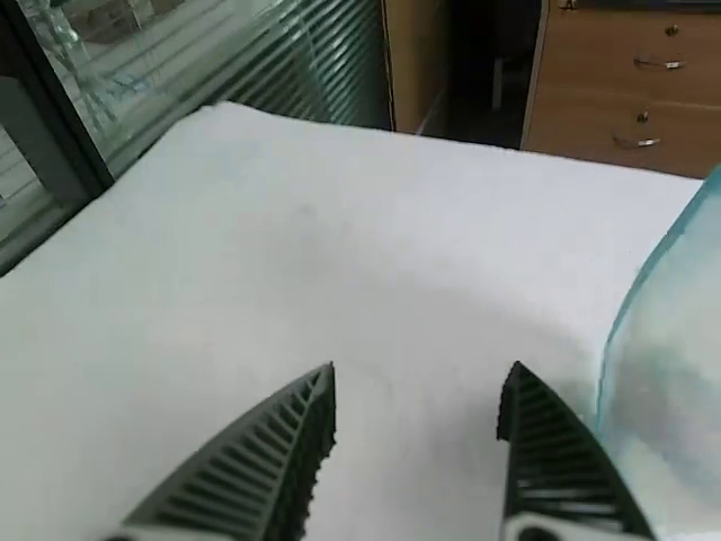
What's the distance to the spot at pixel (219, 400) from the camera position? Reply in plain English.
From the viewpoint of this photo, the spot at pixel (219, 400) is 377 mm away.
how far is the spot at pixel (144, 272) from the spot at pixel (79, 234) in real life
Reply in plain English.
Going straight from the spot at pixel (79, 234) to the spot at pixel (144, 272) covers 108 mm.
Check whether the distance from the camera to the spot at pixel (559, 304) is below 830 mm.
yep
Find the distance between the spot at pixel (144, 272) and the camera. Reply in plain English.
The spot at pixel (144, 272) appears at a camera distance of 482 mm.
